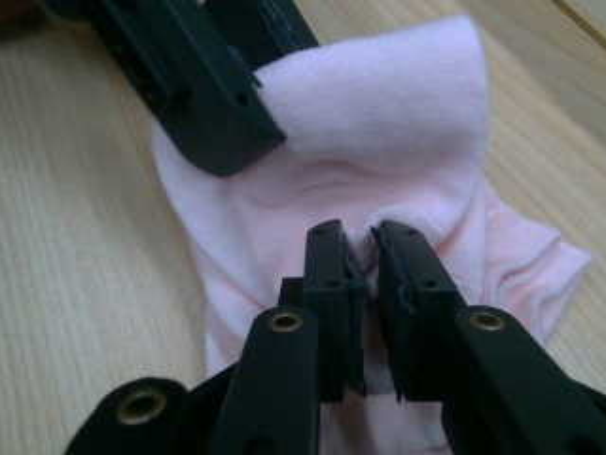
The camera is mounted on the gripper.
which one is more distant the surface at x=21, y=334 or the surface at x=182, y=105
surface at x=21, y=334
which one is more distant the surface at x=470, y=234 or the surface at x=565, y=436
surface at x=470, y=234
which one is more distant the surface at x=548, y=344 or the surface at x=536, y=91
surface at x=536, y=91
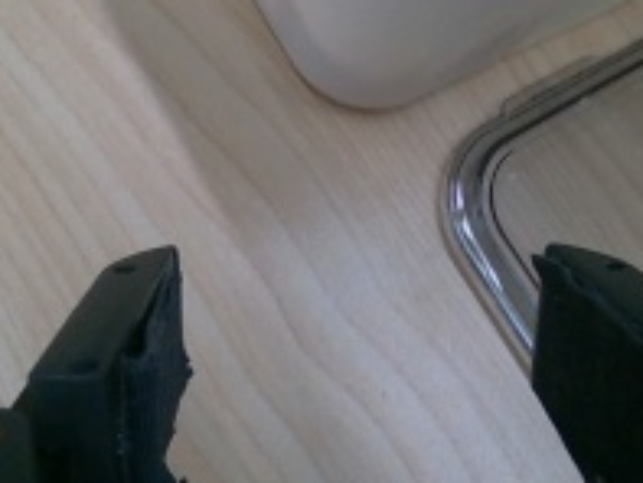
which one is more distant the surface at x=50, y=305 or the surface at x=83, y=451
surface at x=50, y=305
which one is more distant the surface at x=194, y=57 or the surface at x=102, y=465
surface at x=194, y=57
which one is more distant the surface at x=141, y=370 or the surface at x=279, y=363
surface at x=279, y=363
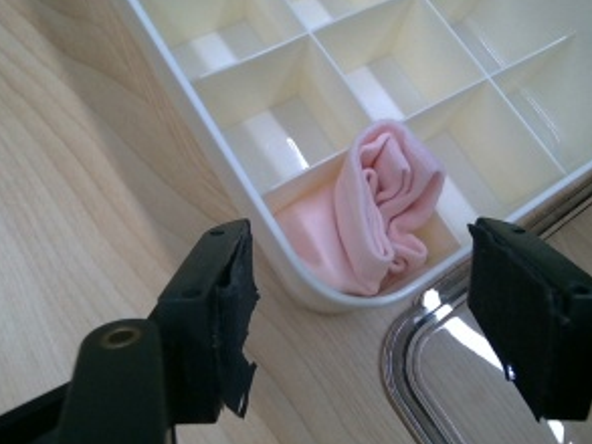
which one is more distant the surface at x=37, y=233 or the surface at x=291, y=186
surface at x=37, y=233
